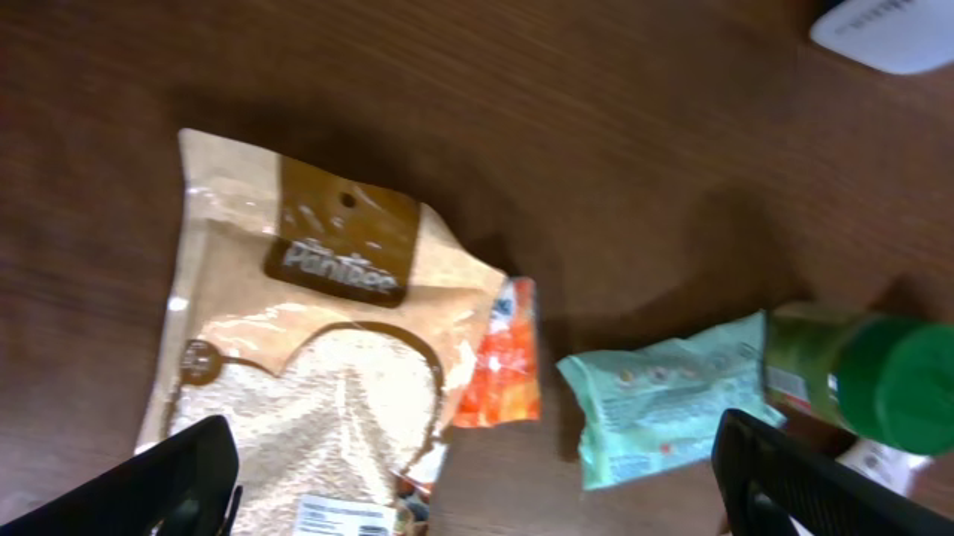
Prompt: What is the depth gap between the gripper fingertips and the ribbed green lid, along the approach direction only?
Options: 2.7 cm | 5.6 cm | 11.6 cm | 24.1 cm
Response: 11.6 cm

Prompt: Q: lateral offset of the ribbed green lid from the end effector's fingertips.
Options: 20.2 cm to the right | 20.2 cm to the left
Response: 20.2 cm to the right

